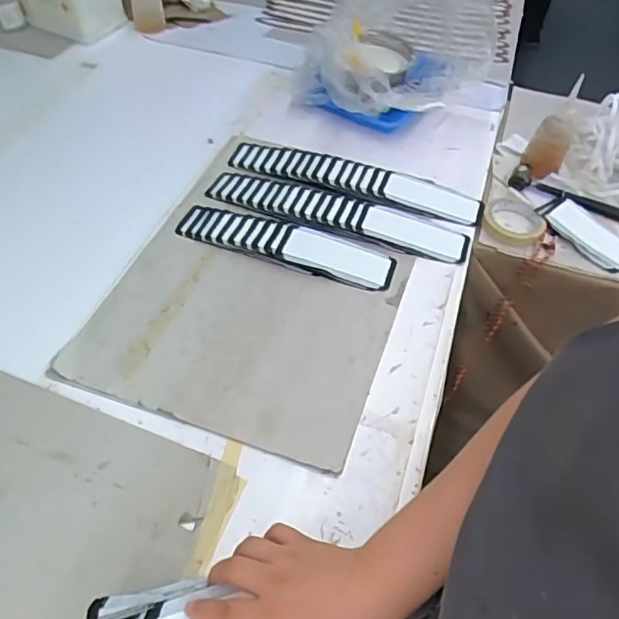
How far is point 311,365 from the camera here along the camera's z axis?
674mm

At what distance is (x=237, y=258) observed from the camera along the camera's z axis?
0.800m

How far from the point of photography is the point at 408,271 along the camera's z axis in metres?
0.785

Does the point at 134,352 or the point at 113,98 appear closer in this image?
the point at 134,352

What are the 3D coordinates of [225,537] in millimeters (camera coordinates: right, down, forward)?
(-82, 221, 545)

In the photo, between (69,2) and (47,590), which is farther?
(69,2)

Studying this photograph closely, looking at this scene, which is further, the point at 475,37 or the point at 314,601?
the point at 475,37

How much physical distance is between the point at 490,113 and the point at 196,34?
0.662 m

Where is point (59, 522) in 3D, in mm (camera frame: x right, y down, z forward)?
(-246, 210, 552)

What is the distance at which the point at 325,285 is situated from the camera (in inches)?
30.20

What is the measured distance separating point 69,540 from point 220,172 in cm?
59.9

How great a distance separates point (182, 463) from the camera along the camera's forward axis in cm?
59.2

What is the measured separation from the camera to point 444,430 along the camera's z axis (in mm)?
1107

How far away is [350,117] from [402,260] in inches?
14.34

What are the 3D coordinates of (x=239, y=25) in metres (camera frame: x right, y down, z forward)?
(-0.166, -0.673, 1.328)

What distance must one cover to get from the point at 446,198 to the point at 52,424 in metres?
0.644

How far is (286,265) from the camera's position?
0.786 meters

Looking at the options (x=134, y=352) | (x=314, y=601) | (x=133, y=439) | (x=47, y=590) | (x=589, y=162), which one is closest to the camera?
(x=314, y=601)

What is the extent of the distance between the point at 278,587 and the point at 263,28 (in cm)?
126.7

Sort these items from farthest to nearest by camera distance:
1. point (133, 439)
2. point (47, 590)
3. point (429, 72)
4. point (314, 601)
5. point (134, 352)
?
point (429, 72) > point (134, 352) > point (133, 439) > point (47, 590) > point (314, 601)

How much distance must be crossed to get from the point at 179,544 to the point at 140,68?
99.4 cm

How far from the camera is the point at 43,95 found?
45.63 inches

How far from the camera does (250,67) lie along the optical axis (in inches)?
45.99
